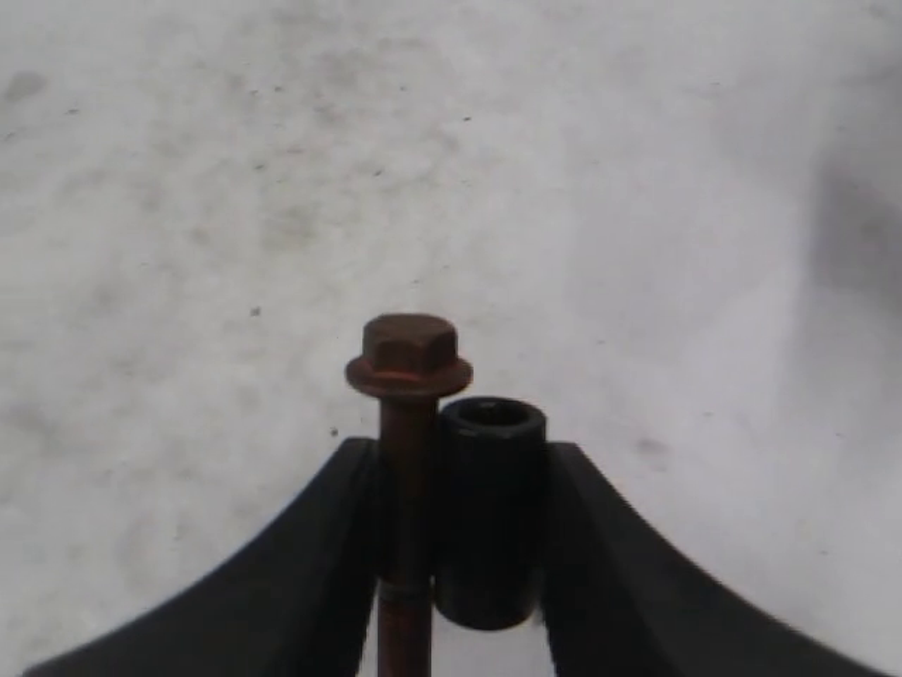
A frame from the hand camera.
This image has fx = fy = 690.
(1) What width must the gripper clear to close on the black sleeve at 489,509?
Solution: It's about 17 mm across.
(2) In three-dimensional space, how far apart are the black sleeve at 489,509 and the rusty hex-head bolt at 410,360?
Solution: About 26 mm, straight-line.
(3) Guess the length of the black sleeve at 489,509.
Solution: Roughly 37 mm at its longest.
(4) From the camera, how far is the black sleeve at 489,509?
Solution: 109 mm, roughly.
